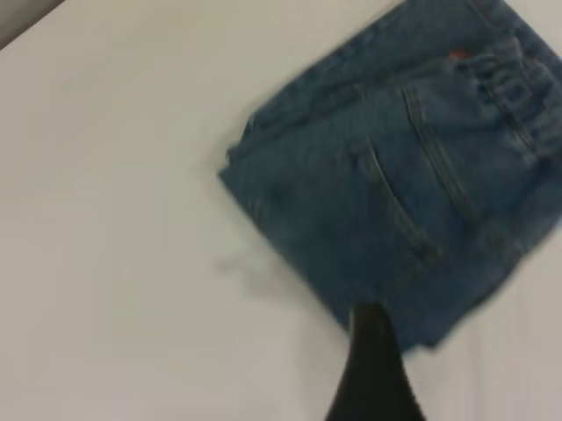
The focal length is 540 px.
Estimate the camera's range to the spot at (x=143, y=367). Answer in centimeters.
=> 45.2 centimetres
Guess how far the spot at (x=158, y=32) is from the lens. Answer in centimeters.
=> 51.9 centimetres
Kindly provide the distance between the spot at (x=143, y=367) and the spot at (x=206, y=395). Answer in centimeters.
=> 6.0 centimetres
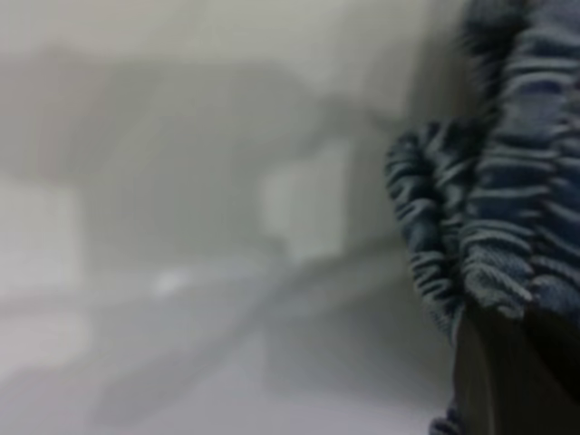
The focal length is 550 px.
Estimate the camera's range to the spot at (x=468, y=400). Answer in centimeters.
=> 11.5 centimetres
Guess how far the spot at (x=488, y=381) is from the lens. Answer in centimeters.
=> 9.5 centimetres
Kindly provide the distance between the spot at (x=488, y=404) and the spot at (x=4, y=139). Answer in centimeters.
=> 19.8 centimetres
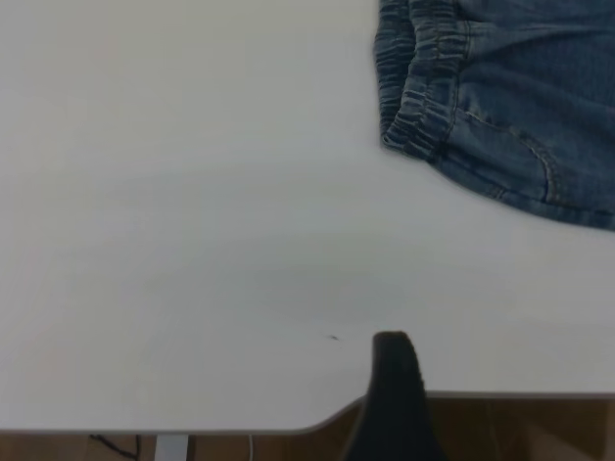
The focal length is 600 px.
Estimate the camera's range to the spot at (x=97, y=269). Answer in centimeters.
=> 42.1 centimetres
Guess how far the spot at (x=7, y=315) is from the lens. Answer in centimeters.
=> 40.6 centimetres
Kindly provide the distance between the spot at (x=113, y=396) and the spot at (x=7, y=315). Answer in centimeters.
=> 9.8 centimetres
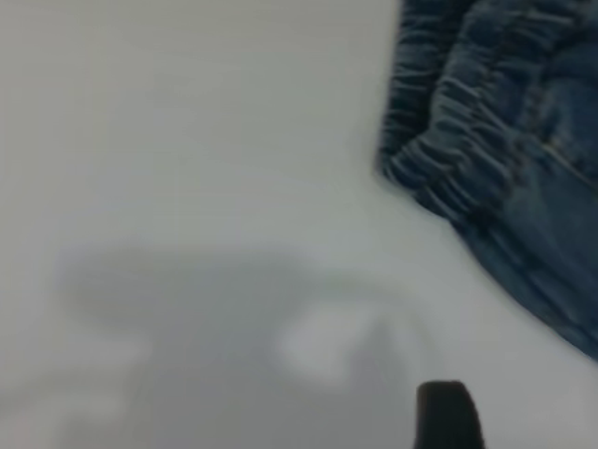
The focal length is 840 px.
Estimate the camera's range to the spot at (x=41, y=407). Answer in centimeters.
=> 30.4 centimetres
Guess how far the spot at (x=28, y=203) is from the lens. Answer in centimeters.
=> 31.8 centimetres
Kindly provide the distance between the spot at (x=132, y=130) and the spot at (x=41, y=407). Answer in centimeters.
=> 10.8 centimetres
